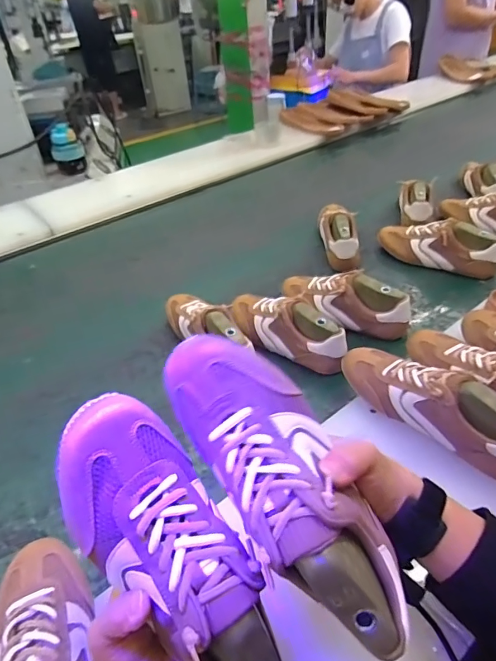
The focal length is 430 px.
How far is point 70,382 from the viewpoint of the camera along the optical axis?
2.383 ft

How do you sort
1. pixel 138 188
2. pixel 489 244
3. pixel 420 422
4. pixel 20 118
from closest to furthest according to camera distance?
pixel 420 422
pixel 489 244
pixel 138 188
pixel 20 118

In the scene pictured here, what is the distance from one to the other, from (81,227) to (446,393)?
0.95 metres

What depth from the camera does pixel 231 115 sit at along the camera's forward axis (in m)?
2.05

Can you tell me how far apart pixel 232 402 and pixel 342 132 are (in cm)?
152.0

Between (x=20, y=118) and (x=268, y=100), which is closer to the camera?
(x=20, y=118)

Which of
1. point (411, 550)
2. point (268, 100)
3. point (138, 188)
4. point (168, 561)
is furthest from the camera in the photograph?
point (268, 100)

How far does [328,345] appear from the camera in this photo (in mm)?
664

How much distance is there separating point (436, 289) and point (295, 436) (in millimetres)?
687

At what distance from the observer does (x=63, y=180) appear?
147.6 centimetres

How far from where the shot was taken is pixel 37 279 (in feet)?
3.15

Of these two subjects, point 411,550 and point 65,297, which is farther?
point 65,297

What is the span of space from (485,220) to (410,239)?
0.754 feet

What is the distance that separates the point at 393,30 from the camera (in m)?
2.07

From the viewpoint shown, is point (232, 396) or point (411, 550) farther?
point (411, 550)

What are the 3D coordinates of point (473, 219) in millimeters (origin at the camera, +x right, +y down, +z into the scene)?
(535, -264, 1010)

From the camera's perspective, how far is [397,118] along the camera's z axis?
5.839 ft

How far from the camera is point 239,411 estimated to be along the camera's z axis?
29.5 centimetres

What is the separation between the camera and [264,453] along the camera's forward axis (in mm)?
284

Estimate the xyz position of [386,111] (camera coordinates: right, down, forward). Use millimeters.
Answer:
(542, -857, 1667)

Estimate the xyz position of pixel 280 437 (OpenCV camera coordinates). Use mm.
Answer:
(22, 74, 293)

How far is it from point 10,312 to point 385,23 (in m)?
2.19

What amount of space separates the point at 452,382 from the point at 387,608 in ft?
0.88
